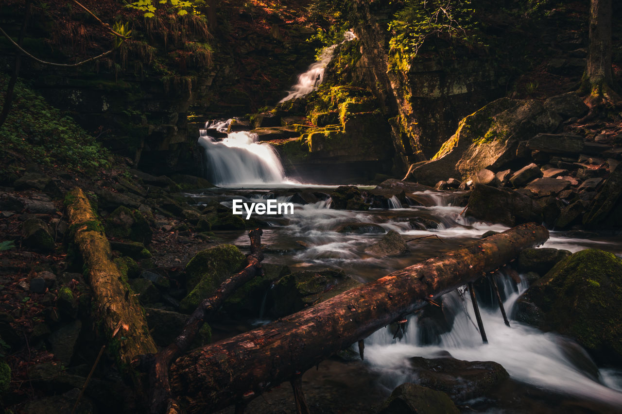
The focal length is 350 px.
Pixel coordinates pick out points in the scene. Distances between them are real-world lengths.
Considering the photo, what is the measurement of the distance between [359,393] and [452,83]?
16.4m

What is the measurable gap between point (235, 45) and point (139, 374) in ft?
91.0

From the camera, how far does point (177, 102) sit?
533 inches

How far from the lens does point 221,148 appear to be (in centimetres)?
1892

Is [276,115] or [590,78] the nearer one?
[590,78]

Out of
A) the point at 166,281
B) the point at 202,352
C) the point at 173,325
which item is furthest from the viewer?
the point at 166,281

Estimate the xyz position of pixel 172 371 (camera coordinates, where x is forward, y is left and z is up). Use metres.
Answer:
(2.39, 0.95, -1.13)

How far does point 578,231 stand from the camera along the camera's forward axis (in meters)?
8.66

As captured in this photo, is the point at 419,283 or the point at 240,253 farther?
the point at 240,253

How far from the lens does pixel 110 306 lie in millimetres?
3352

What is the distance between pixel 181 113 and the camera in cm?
1416

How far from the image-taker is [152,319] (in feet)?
12.4

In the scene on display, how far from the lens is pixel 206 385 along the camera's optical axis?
2.30 m

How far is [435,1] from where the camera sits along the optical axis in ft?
53.5

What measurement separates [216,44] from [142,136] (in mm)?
15416

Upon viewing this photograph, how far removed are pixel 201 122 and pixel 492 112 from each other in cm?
1703

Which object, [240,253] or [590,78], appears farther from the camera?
[590,78]

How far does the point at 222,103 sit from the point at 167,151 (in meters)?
12.1

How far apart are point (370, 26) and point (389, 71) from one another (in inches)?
117

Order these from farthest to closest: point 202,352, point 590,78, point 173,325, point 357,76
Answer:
point 357,76 > point 590,78 > point 173,325 > point 202,352

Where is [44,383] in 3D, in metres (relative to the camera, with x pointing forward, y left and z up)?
(2.73, 2.08, -1.38)

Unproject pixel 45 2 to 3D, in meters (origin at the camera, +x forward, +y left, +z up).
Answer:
(10.81, 8.23, 6.35)

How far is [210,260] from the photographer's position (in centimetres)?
516
